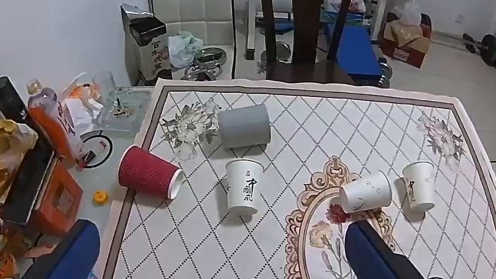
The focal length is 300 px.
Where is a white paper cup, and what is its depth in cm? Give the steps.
Pixel: (243, 172)
Edge pixels: (244, 158), (244, 215)
Size in pixels = 215 - 158 = 57 px
Physical size: about 10.3 cm
Depth = focal length * physical size / size in pixels = 300 * 10.3 / 57 = 54.2 cm
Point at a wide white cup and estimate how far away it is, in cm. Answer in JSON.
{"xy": [370, 191], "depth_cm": 48.9}
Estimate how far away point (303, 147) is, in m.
0.642
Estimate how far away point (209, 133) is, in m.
0.686
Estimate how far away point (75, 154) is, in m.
0.636
